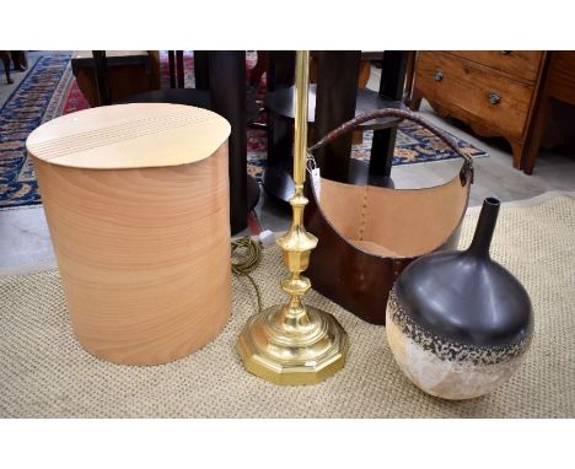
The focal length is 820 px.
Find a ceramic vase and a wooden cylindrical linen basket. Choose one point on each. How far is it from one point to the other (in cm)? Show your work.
Ceramic vase: pixel (460, 318), depth ≈ 144.1 cm
Wooden cylindrical linen basket: pixel (138, 226), depth ≈ 154.2 cm
Offset across the image ≈ 60.8 cm
Depth offset = 154.2 − 144.1 = 10.1 cm
Distance = √(offset across the image² + depth offset²) = √(60.8² + 10.1²) = 61.6 cm
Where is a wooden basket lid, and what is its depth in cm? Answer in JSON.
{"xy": [129, 138], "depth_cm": 161.5}
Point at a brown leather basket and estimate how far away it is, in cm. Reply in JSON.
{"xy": [379, 227], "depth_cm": 203.9}
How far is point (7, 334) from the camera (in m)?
1.78
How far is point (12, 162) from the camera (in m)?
2.75
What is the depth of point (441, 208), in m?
1.91
